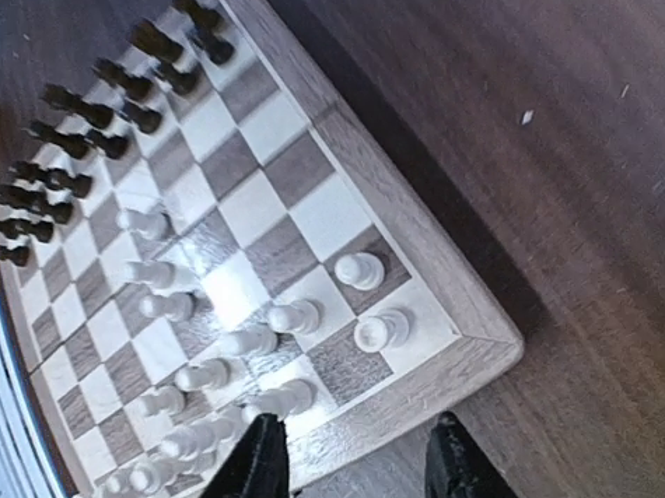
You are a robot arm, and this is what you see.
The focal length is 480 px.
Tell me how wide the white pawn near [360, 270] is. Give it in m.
0.016 m

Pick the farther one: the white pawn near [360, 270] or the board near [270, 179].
the board

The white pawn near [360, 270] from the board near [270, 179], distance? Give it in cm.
6.9 cm

